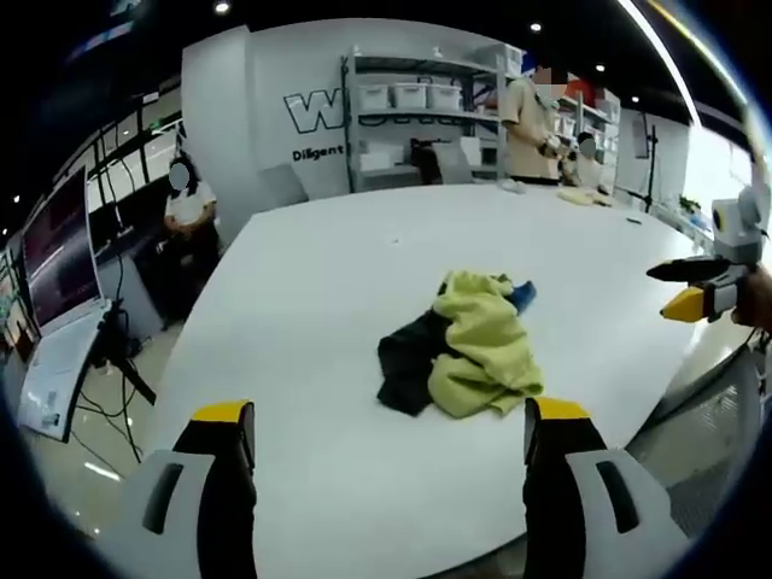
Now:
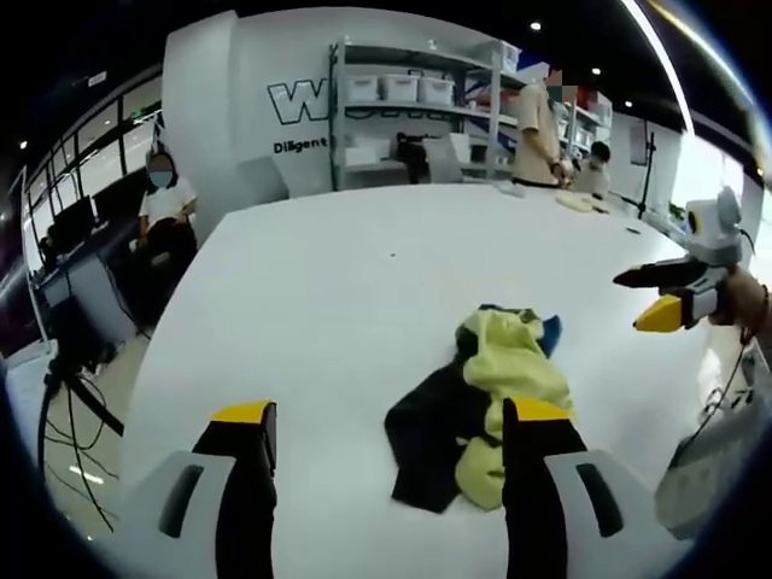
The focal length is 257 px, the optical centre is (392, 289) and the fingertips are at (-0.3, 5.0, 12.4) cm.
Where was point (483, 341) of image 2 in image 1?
[450, 286]
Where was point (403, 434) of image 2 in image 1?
[389, 353]
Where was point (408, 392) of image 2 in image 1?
[398, 330]
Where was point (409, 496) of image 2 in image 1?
[390, 401]
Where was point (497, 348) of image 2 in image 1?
[463, 291]
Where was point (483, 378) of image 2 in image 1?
[446, 305]
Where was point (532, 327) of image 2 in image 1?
[501, 284]
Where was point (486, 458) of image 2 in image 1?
[449, 367]
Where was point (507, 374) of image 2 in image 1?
[465, 303]
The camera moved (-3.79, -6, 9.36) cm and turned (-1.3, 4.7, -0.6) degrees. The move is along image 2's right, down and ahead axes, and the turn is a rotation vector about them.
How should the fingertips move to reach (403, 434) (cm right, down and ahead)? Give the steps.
Same point in image 1: (389, 353)
Lens distortion: too large to triangulate
Depth: about 21.1 cm
Right of the camera: about 1.0 cm
Down from the camera: about 13.5 cm
From the fingertips = (right, down, depth) - fingertips = (1.0, 13.5, 21.1) - (-0.3, 5.0, 12.4) = (1.3, 8.5, 8.7) cm
Between the fingers? no
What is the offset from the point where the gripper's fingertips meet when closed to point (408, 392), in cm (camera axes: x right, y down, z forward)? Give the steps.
Same point in image 1: (398, 330)
Lens distortion: too large to triangulate
Depth: about 25.7 cm
Right of the camera: about 1.7 cm
Down from the camera: about 11.0 cm
From the fingertips = (right, down, depth) - fingertips = (1.7, 11.0, 25.7) - (-0.3, 5.0, 12.4) = (2.0, 6.0, 13.3) cm
Between the fingers? no
